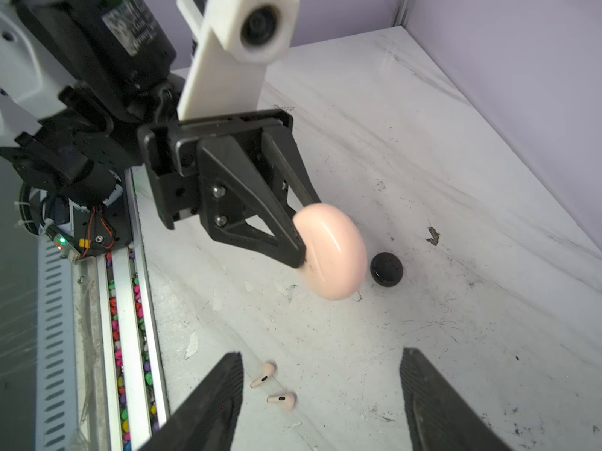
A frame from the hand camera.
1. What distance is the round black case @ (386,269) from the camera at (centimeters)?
37.1 centimeters
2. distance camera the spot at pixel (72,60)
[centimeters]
16.2 centimeters
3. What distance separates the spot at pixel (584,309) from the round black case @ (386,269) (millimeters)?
326 millimeters
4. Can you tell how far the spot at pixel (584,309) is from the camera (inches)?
14.5 inches
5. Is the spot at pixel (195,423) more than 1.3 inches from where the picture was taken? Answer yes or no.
Yes
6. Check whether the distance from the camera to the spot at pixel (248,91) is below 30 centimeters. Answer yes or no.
Yes
